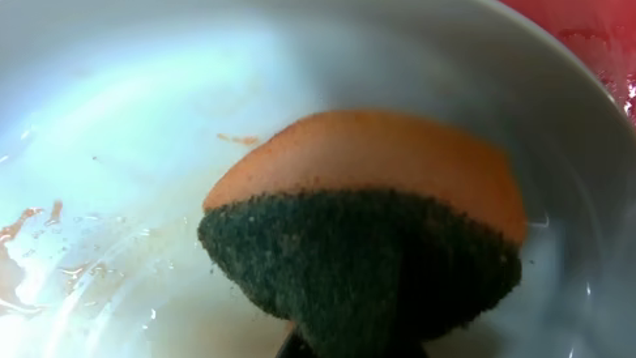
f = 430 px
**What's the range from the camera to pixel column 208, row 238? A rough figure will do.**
Maybe 9 cm.

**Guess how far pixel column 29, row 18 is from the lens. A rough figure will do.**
About 7 cm.

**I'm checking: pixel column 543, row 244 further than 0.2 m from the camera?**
no

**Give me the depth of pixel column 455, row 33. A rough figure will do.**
Somewhere near 8 cm.

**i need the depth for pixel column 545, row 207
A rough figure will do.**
Depth: 10 cm.

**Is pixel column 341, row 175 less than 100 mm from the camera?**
yes

